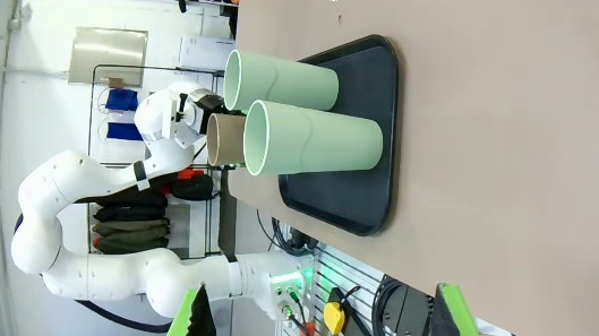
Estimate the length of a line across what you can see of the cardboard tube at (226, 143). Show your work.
True span ≈ 7.7 cm
Edge pixels: (226, 115), (226, 163)
Span in pixels = 163 − 115 = 48 px
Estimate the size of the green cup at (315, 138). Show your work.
True span ≈ 17.3 cm
Edge pixels: (244, 138), (382, 138)
Span in pixels = 382 − 244 = 138 px
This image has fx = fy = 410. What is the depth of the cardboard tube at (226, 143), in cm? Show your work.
Depth = focal length × true span / span in pixels = 410 × 7.7 / 48 = 65.8 cm
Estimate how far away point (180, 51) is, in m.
4.015
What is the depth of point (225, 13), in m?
4.207
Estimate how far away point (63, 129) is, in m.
3.654
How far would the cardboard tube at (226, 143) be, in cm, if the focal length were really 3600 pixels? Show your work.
Depth = focal length × true span / span in pixels = 3600 × 7.7 / 48 = 577.5 cm
